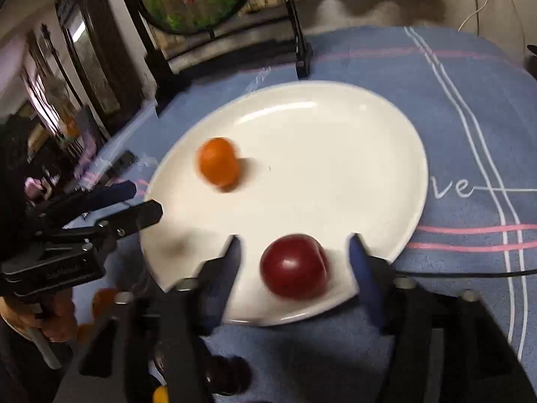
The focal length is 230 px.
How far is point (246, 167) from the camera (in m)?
0.23
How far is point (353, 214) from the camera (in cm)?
16.3
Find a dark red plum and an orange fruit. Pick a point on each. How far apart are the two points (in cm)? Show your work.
Dark red plum: at (293, 266), depth ≈ 9.8 cm
Orange fruit: at (218, 161), depth ≈ 19.1 cm
Difference across the image ≈ 8.6 cm
Depth difference = 19.1 − 9.8 = 9.3 cm
Distance = √(difference across the image² + depth difference²) = √(8.6² + 9.3²) = 12.7 cm
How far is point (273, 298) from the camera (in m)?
0.13
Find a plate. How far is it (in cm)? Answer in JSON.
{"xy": [337, 116], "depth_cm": 23.0}
